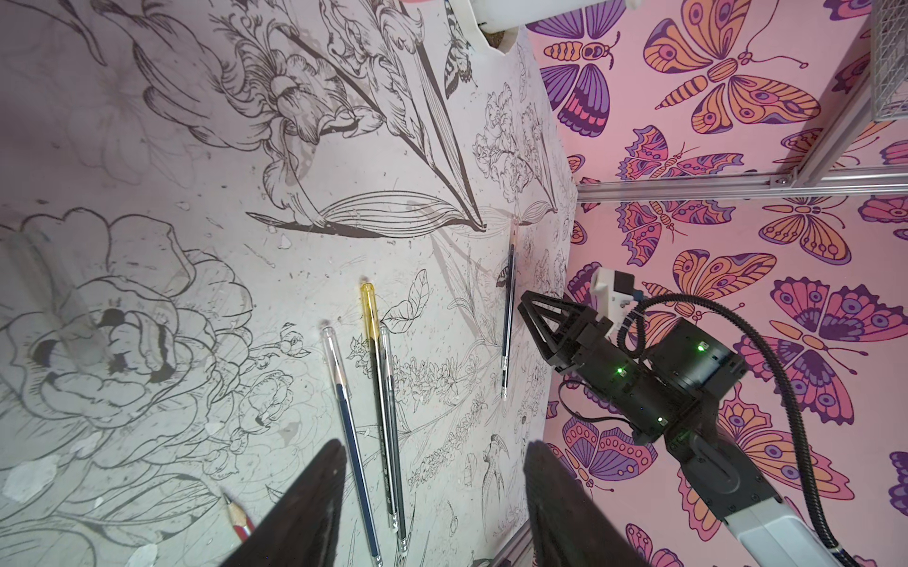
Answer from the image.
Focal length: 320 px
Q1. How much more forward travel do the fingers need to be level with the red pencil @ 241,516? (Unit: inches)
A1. about 1.4in

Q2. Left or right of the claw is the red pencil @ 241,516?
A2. left

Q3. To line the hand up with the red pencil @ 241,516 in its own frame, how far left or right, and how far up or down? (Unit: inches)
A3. left by 4.1in, down by 3.7in

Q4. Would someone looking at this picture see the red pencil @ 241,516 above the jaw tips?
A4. no

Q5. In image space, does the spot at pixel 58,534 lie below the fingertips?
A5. yes

